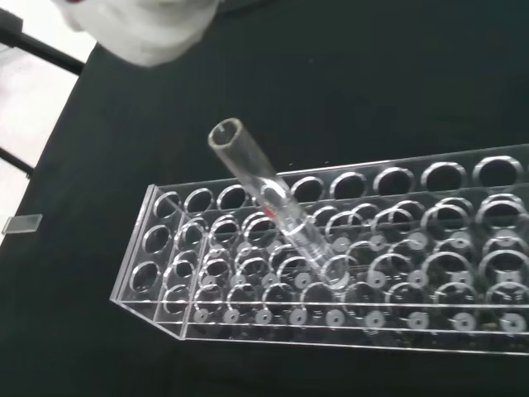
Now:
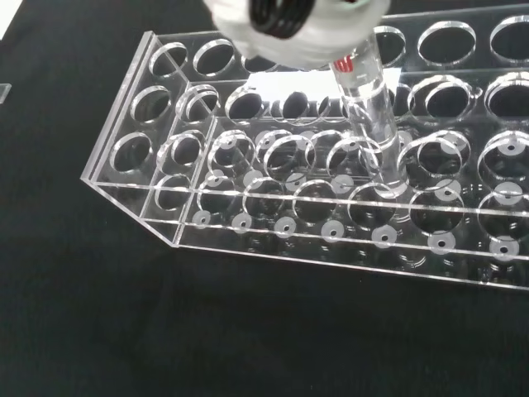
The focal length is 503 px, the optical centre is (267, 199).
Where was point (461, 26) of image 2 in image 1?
[359, 175]
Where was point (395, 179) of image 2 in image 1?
[335, 278]
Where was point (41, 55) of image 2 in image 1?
[66, 190]
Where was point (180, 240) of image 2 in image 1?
[185, 334]
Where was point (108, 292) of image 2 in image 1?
[132, 382]
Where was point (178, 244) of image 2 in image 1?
[184, 337]
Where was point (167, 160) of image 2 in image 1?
[170, 278]
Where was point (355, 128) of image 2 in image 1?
[296, 249]
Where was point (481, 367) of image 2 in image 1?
out of view
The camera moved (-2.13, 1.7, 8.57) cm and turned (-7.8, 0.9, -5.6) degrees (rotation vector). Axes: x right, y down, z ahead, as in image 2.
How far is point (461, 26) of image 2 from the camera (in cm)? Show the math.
In image 1: (359, 175)
Lens distortion: small
Corrected for the turn = (359, 175) rotated by (7.8, -0.9, 5.6) degrees = (357, 115)
Parallax in x = 357 − 461 = -104 px
Pixels from centre = 357 − 267 = 90 px
Depth = (focal length × move right − pixels from centre × move ahead) ÷ parallax = (503 × (-2.13) − 90 × 8.57) ÷ (-104) = (-1071.39 − 771.3) ÷ (-104) = -1842.69 ÷ (-104) = 17.7 cm
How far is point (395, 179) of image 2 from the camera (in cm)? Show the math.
In image 1: (335, 278)
Lens distortion: small
Corrected for the turn = (335, 278) rotated by (7.8, -0.9, 5.6) degrees = (322, 215)
Parallax in x = 322 − 395 = -73 px
Pixels from centre = 322 − 267 = 55 px
Depth = (focal length × move right − pixels from centre × move ahead) ÷ parallax = (503 × (-2.13) − 55 × 8.57) ÷ (-73) = (-1071.39 − 471.35) ÷ (-73) = -1542.74 ÷ (-73) = 21.1 cm
